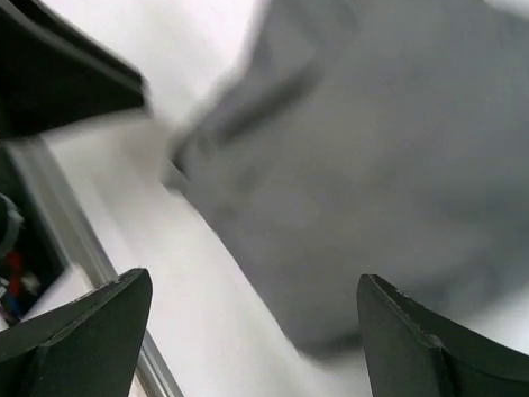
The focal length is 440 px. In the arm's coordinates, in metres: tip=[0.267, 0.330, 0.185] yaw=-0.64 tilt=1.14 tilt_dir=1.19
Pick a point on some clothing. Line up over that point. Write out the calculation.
Clothing: at (417, 162)
Spot straight below the gripper: (377, 302)
Gap right in the picture ≈ 0.030 m
Gap up in the picture ≈ 0.090 m
Picture right, in the arm's axes = (cos(yaw), sin(yaw)) = (cos(-0.64), sin(-0.64)) = (0.802, -0.597)
Picture up, in the arm's axes = (-sin(yaw), cos(yaw)) = (0.597, 0.802)
Move = gap right × picture right + gap up × picture up = 0.030 × (0.802, -0.597) + 0.090 × (0.597, 0.802) = (0.078, 0.054) m
Goal = tip + move = (0.267, 0.330) + (0.078, 0.054) = (0.345, 0.384) m
Distance to move = √(0.078² + 0.054²) = 0.095 m
Lined up to begin with (within 0.02 m)? 0.095 ≥ 0.02, so no
